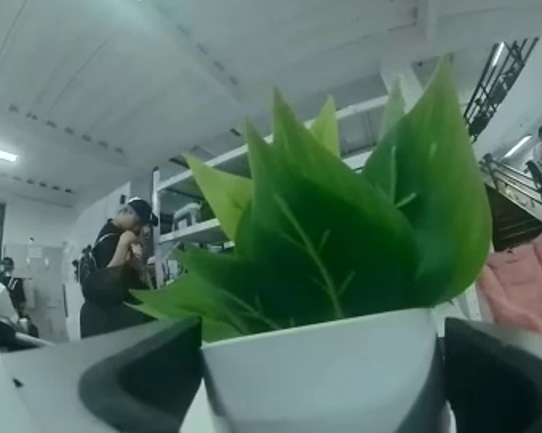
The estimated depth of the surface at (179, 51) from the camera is 1.6 m.
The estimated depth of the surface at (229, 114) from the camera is 2.5 m.
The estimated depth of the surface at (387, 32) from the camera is 1.7 m.
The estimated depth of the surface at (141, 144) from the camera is 2.9 m.
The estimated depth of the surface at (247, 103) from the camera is 2.4 m.
